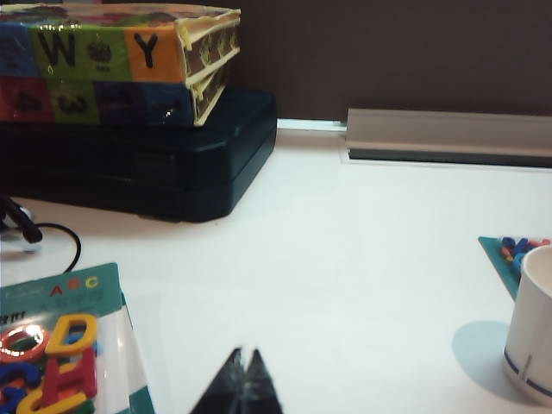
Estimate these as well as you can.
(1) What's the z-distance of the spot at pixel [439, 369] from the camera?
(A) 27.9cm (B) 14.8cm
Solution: A
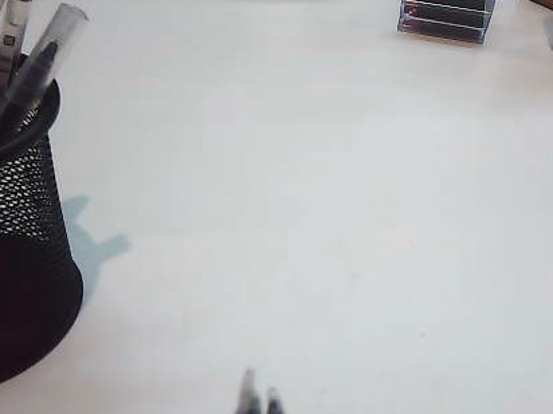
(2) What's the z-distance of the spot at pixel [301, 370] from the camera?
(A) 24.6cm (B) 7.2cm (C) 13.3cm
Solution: A
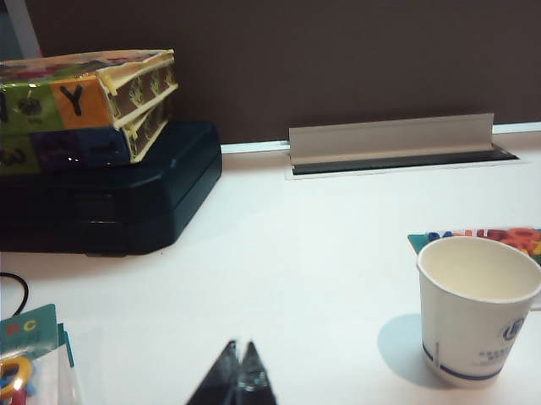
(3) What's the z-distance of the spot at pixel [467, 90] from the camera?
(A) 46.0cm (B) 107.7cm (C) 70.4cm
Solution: C
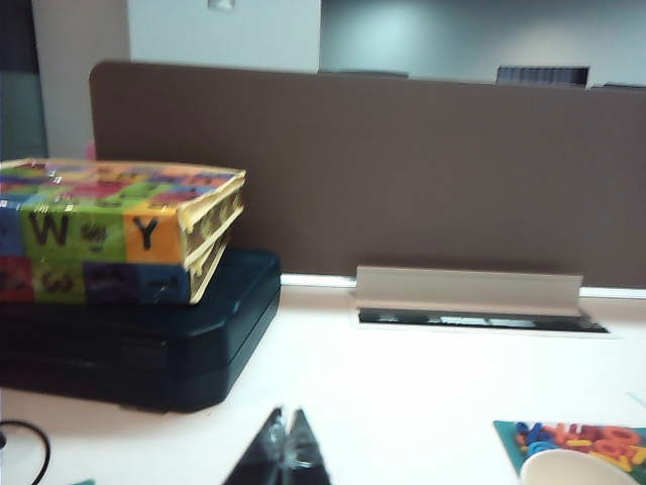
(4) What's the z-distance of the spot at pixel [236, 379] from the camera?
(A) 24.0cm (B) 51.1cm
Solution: B
